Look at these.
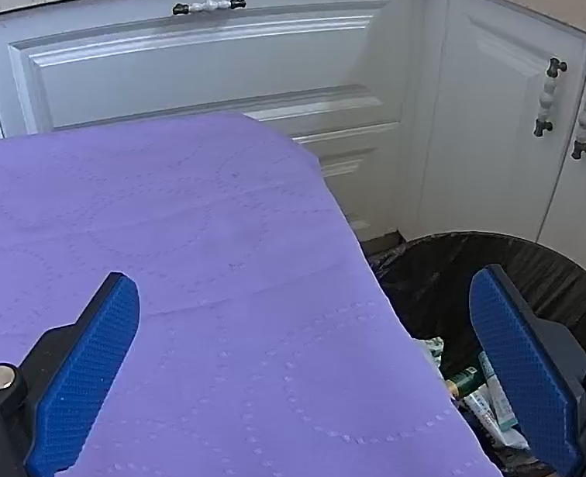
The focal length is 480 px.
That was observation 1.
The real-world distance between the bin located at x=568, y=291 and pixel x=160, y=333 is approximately 37.7 cm.
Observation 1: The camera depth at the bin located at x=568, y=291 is 41.6 cm.
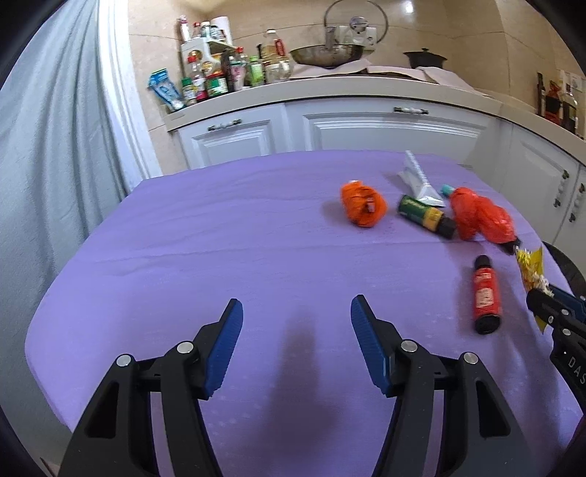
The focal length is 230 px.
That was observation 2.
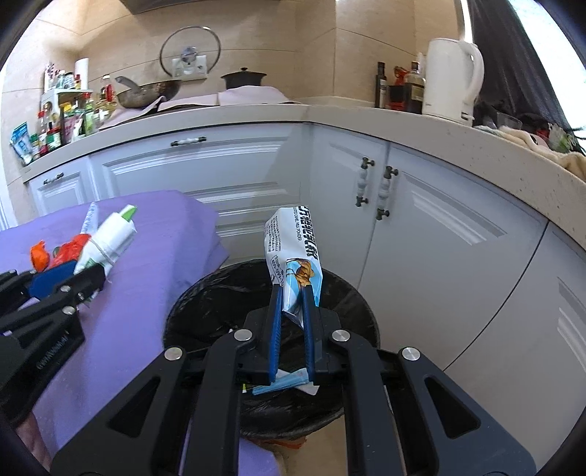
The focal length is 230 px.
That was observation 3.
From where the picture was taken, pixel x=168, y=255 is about 24.3 cm away.
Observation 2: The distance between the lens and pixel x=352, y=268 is 18.6 cm.
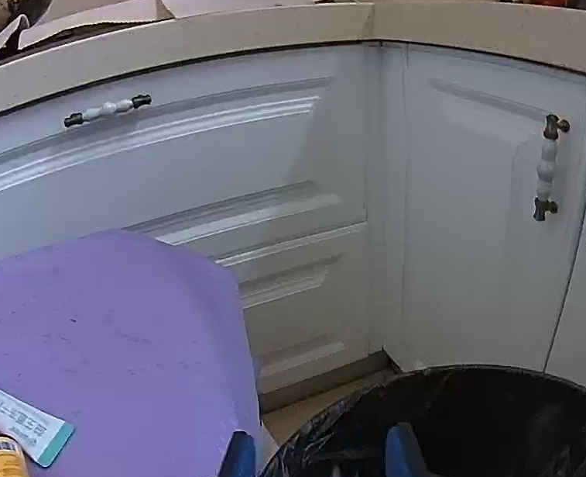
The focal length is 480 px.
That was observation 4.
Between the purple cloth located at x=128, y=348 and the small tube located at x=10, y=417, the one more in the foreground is the small tube.
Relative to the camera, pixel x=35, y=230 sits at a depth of 60.7 cm.
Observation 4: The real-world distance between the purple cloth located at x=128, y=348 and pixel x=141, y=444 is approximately 6.9 cm.
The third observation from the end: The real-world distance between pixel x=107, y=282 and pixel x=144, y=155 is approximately 49.1 cm.
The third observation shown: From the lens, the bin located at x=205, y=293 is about 32.1 cm away.
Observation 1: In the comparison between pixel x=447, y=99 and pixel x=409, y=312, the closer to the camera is pixel x=409, y=312.
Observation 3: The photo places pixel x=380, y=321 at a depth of 52.3 cm.
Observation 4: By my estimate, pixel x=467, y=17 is 48.4 cm from the camera.
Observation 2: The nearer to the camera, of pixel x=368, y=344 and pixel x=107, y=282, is pixel x=368, y=344.
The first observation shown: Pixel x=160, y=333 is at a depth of 28.4 cm.
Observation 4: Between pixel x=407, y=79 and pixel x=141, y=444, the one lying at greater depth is pixel x=407, y=79.
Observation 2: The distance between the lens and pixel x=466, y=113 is 48.5 cm.
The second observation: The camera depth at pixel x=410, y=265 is 17.8 cm.
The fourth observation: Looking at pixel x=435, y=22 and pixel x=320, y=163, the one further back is pixel x=320, y=163.
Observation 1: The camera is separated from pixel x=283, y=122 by 86.7 cm.
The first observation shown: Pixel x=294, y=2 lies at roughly 71.8 cm from the camera.
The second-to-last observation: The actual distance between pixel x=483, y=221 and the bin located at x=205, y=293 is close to 42.8 cm.
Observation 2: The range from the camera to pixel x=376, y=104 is 54.0 cm.
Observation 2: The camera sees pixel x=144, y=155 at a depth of 51.8 cm.
